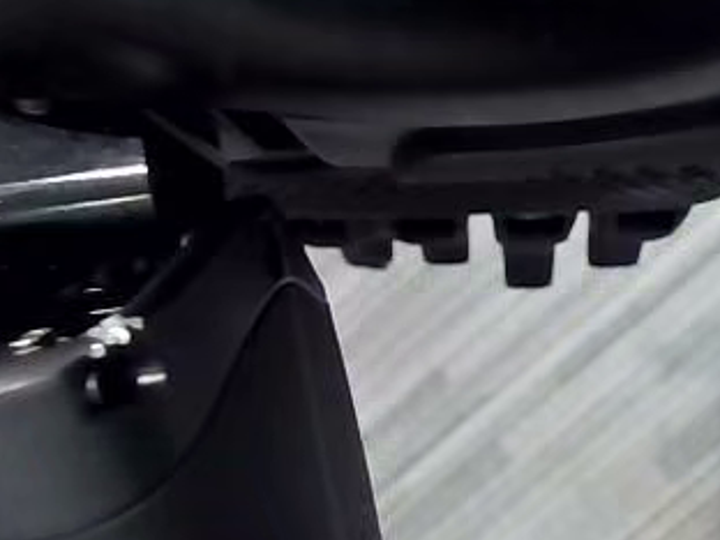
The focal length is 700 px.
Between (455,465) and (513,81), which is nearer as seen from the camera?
(513,81)

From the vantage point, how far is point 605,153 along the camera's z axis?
73 millimetres

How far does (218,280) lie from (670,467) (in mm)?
583

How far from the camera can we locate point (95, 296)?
6.8 centimetres

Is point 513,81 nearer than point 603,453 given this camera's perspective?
Yes

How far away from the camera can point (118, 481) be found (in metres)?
0.060

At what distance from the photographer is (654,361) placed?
58.6cm

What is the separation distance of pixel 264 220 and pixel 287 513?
0.033 meters

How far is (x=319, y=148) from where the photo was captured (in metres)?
0.075

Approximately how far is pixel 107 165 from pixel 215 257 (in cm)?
1.3

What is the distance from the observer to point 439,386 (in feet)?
2.128

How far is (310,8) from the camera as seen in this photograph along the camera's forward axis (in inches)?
2.22

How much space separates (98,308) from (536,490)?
584 mm

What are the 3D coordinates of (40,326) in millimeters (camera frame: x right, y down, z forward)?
(-30, 6, 68)

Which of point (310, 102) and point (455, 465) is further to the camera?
point (455, 465)

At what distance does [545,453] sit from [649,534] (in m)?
0.105

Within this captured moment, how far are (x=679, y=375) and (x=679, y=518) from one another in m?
0.118

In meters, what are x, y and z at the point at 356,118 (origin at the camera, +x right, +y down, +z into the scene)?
(0.000, -0.014, 0.065)

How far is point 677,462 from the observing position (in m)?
0.559

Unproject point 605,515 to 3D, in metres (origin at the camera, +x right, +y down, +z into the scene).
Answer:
(0.208, 0.208, 0.566)

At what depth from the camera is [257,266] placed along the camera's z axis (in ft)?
0.254
